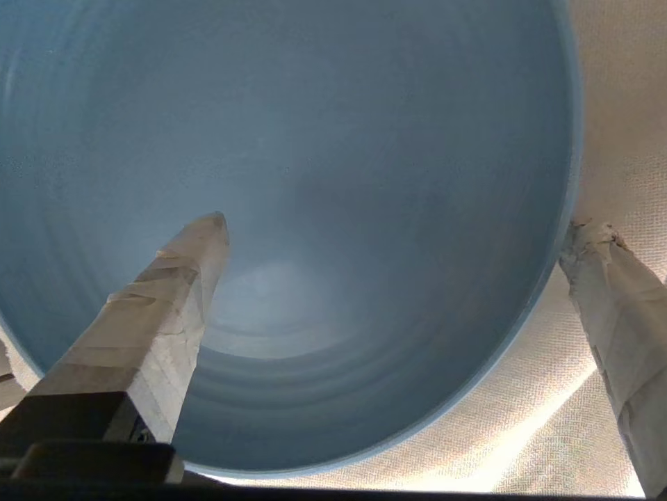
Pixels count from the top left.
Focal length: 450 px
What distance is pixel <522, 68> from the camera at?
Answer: About 12.1 centimetres
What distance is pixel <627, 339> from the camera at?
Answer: About 8.4 centimetres
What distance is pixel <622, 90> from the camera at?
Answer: About 11.6 centimetres
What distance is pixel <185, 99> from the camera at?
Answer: About 16.9 centimetres
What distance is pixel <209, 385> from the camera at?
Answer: About 16.5 centimetres
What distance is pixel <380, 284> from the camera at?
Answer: About 15.4 centimetres
